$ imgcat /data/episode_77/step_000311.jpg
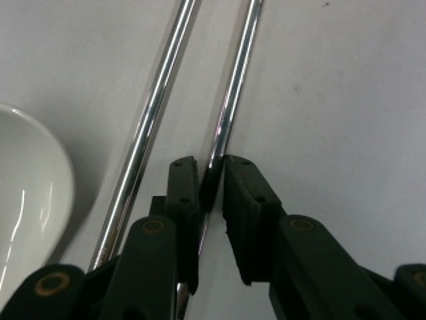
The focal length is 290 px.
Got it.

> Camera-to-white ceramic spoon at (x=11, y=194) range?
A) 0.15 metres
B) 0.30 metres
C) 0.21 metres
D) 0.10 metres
D
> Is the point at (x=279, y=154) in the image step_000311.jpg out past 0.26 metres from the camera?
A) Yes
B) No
B
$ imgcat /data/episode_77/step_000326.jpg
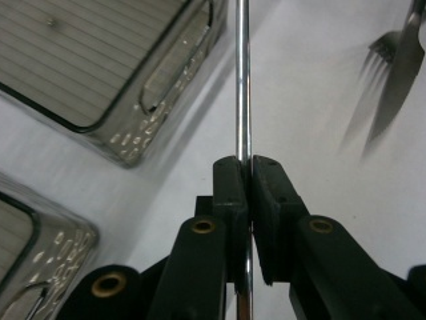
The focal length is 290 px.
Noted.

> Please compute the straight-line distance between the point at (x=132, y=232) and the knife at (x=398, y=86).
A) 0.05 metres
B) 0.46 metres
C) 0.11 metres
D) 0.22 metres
D
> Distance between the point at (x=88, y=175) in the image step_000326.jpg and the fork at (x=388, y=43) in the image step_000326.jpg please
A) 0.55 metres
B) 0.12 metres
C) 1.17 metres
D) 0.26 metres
D
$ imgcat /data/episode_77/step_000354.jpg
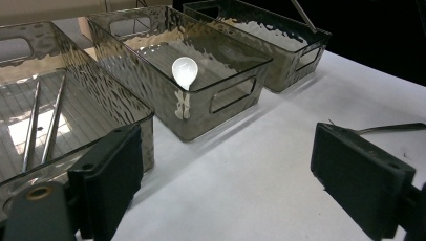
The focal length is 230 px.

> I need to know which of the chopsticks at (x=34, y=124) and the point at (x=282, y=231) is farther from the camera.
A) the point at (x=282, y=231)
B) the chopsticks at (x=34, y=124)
B
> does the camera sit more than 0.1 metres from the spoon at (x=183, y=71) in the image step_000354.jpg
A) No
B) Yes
B
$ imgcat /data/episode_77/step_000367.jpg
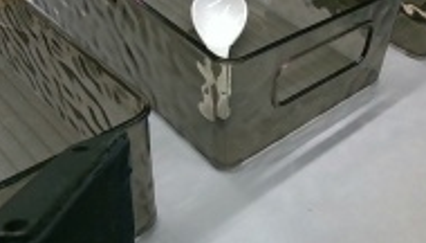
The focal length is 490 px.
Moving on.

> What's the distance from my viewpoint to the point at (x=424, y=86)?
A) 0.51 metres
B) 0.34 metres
B
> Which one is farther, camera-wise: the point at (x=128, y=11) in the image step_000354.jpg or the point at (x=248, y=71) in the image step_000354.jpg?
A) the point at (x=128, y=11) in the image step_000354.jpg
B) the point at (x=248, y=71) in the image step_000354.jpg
A
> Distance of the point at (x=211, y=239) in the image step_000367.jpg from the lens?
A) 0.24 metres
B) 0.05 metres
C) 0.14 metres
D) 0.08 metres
A
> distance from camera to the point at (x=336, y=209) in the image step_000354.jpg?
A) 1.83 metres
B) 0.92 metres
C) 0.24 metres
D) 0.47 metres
C
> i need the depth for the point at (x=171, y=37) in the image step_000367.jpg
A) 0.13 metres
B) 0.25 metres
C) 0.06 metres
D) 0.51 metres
B
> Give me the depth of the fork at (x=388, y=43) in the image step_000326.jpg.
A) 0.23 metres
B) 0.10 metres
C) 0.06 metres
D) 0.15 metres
A
